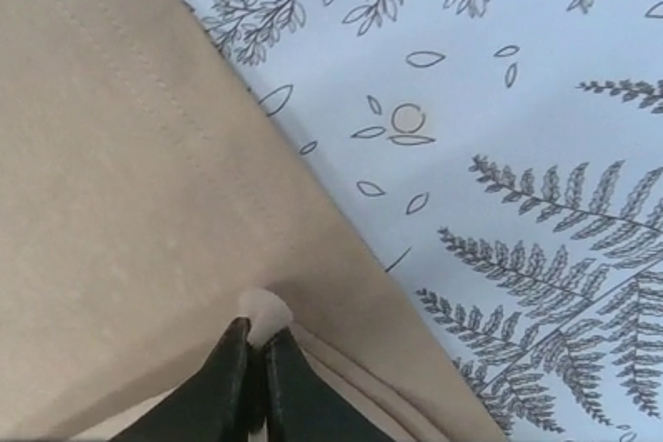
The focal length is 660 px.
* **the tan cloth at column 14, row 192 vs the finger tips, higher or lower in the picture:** higher
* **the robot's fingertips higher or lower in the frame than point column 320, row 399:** higher
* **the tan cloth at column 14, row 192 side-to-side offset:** 6.5 cm to the left
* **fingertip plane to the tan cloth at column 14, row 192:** 4.1 cm
